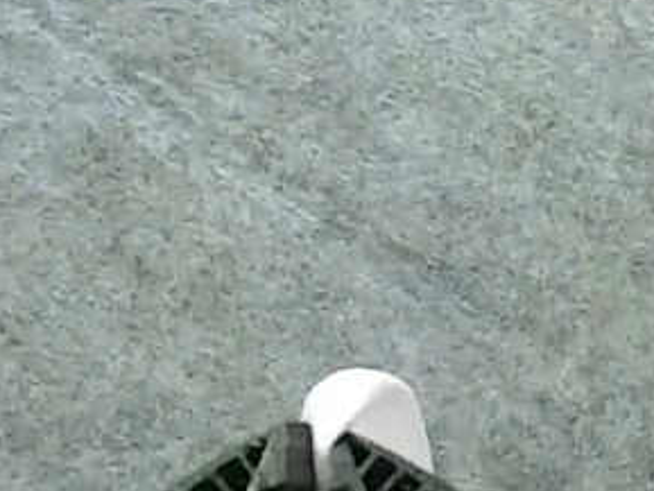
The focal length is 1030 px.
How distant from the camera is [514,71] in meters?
0.244

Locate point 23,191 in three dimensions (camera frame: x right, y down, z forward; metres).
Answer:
(-0.064, -0.011, 0.223)

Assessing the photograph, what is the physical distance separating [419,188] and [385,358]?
4.1 centimetres

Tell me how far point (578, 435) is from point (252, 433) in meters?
0.065

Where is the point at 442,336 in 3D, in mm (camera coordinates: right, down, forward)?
(24, 19, 212)

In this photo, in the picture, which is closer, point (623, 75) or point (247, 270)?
point (247, 270)

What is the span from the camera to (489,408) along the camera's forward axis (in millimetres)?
206

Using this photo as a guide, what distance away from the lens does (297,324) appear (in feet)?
0.696

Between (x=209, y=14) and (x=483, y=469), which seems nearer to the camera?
(x=483, y=469)

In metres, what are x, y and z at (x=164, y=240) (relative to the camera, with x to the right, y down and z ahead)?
(-0.034, -0.001, 0.219)

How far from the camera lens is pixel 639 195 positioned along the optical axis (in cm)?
23.0

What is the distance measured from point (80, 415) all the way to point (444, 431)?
0.071 m

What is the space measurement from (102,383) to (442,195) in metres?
0.083

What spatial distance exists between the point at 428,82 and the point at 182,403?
3.72 inches

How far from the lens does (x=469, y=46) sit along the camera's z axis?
0.808ft

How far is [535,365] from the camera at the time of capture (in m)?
0.211

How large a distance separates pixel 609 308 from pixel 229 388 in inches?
3.23

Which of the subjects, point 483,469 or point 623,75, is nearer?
point 483,469

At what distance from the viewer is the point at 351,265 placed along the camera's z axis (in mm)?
219

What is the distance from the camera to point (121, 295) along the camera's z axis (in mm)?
213

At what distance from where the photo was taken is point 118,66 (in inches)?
9.36
